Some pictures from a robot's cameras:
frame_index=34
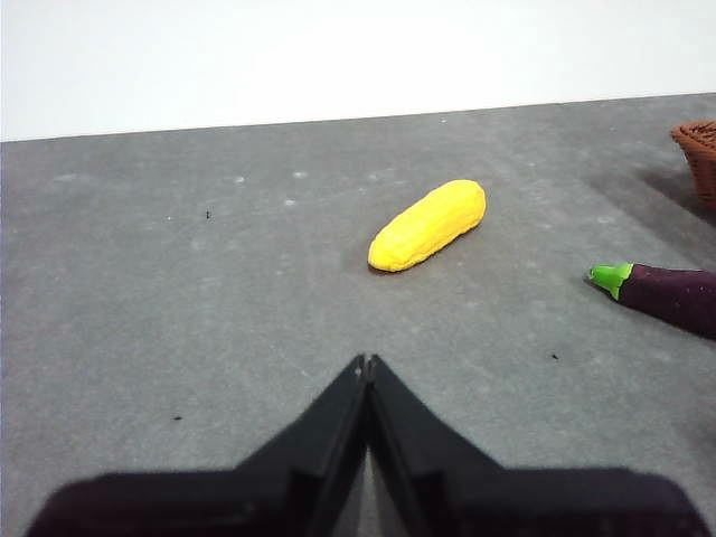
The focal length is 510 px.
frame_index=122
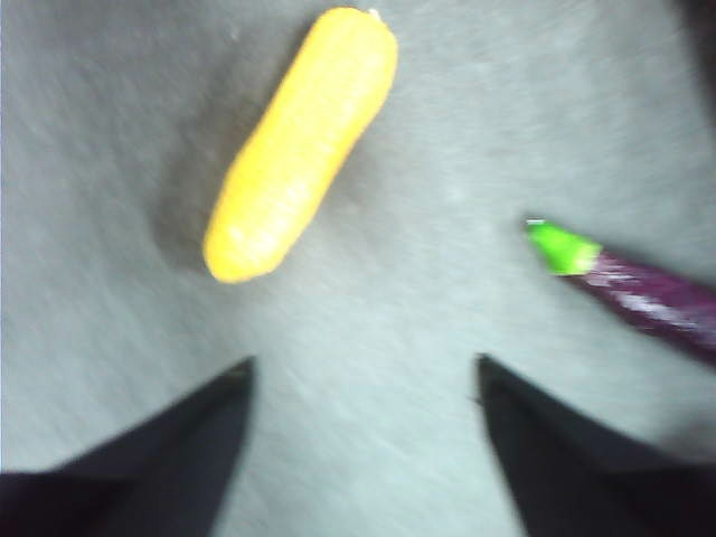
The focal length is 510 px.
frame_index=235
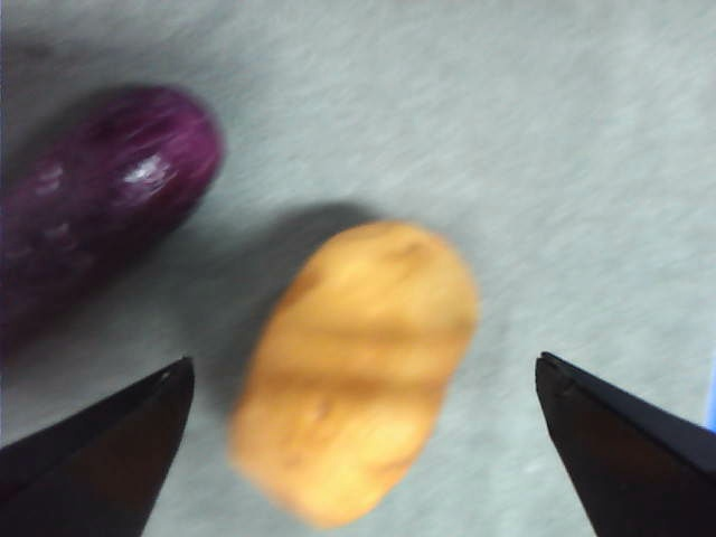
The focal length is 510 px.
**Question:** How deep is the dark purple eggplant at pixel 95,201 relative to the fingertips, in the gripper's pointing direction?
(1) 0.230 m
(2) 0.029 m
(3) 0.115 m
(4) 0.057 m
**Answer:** 2

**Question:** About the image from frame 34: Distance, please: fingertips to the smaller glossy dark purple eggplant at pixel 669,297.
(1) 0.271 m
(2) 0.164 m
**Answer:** 1

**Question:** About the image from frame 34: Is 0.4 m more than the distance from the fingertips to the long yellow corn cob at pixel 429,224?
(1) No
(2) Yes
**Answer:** 2

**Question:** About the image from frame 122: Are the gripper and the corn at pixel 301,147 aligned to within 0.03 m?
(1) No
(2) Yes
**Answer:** 1

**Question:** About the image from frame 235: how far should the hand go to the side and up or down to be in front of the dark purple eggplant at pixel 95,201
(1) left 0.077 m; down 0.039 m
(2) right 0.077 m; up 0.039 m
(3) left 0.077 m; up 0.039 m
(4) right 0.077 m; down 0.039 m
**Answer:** 3

